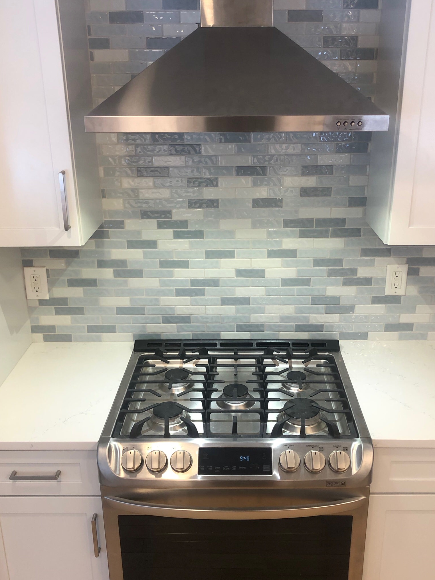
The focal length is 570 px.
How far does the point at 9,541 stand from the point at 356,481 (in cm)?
111

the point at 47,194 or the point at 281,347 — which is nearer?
the point at 47,194

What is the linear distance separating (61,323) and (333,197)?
3.83 feet

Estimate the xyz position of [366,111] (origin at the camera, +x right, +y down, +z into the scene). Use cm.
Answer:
(40, -47, 151)

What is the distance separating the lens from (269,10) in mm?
1664

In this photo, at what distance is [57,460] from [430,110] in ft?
5.06

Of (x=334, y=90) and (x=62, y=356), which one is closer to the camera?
(x=334, y=90)

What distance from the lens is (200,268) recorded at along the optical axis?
219 centimetres

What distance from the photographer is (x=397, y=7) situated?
5.60 feet

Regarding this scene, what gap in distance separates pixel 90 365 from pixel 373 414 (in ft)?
3.41

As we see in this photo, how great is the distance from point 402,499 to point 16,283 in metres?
1.55

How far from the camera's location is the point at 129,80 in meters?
1.81

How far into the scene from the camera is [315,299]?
7.28ft

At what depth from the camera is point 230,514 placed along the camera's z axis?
5.45 feet

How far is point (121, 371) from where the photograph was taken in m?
2.09

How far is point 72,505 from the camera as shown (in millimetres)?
1786

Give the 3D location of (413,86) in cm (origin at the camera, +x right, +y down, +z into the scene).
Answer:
(58, -60, 167)

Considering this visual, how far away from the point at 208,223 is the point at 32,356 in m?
0.85

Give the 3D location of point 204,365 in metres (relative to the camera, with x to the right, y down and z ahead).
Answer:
(-0.05, 0.27, 2.05)

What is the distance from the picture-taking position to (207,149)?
206 centimetres

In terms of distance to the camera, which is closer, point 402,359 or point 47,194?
point 47,194
